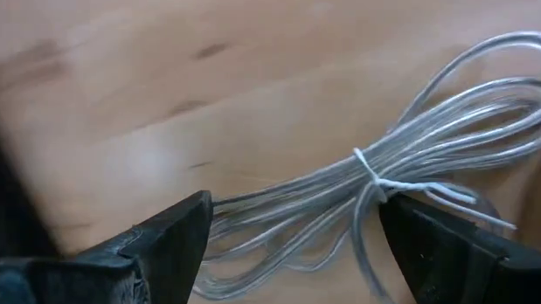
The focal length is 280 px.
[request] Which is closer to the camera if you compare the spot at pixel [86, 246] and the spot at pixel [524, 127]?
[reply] Closer: the spot at pixel [524, 127]
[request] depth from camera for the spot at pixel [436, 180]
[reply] It's roughly 4.0 inches from the lens.
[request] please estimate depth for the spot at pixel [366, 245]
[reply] It's 4.5 inches away.
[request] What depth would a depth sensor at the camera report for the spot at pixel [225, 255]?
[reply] 4.8 inches.
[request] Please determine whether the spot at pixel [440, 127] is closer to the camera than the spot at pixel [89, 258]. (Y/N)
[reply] N
